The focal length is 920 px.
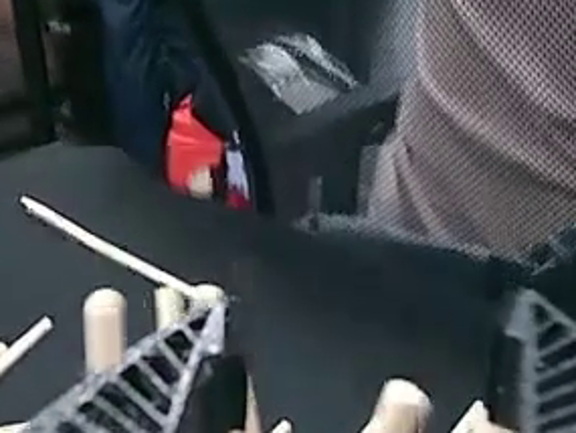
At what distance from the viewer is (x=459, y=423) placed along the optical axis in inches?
16.39

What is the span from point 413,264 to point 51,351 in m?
0.206

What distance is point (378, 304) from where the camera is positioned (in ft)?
1.641

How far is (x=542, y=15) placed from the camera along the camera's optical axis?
0.508 metres

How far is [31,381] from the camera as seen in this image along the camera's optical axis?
45.3 centimetres

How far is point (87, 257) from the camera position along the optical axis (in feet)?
1.813

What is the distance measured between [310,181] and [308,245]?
171 millimetres

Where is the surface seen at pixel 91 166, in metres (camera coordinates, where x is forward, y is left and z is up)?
(0.658, 0.140, 0.036)

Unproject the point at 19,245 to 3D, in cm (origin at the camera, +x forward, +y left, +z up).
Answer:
(56.7, 16.4, -1.8)

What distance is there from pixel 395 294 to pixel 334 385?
0.084 meters

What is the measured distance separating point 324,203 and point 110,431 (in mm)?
617

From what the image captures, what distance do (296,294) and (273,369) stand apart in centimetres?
6.5

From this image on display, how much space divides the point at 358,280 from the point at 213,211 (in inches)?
4.80

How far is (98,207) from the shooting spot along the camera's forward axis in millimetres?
606

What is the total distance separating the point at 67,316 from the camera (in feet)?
1.642

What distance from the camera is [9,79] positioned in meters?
2.180

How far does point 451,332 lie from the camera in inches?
18.75

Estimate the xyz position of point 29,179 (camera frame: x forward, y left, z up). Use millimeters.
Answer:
(645, 180, 26)
